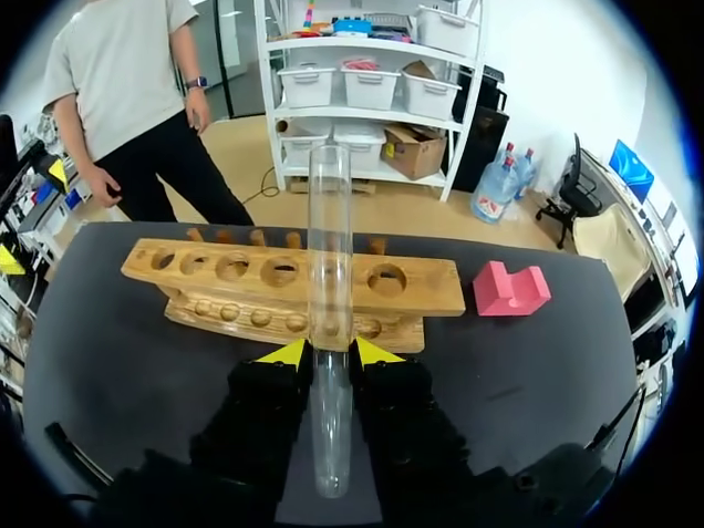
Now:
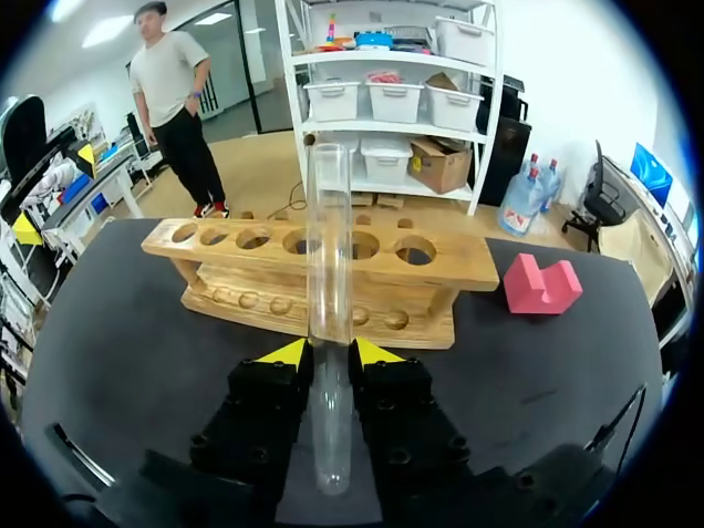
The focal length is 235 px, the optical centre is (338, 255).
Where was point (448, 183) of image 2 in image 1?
[422, 169]
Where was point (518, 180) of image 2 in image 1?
[493, 168]
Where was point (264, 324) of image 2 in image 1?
[246, 335]
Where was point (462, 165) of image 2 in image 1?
[436, 152]
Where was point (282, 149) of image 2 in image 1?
[254, 135]
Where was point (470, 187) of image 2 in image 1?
[444, 174]
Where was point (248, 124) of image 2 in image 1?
[220, 109]
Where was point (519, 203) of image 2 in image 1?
[493, 190]
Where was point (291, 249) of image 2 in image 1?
[267, 279]
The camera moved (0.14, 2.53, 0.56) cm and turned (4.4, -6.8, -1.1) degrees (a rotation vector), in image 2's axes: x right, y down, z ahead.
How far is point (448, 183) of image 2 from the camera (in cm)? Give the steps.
Same point in image 1: (422, 169)
Lens distortion: too large to triangulate
Depth ≈ 129.5 cm
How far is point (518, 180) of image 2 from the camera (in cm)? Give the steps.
Same point in image 1: (493, 168)
Lens distortion: too large to triangulate
Depth ≈ 110.1 cm
